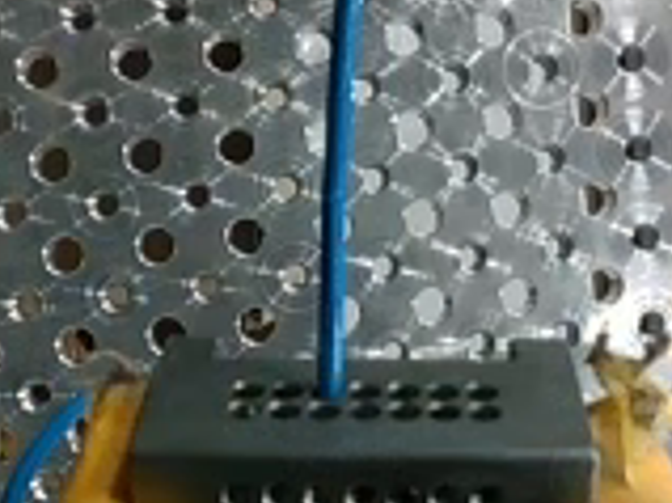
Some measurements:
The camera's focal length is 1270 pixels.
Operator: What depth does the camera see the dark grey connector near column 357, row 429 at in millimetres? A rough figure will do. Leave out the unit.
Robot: 121
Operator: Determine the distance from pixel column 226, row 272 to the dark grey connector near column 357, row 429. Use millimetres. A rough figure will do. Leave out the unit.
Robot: 176
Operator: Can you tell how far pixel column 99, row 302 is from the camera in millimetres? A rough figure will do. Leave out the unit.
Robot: 291
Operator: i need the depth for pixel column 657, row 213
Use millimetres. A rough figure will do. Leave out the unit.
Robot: 304
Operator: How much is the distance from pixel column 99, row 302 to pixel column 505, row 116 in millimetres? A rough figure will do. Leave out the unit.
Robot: 103
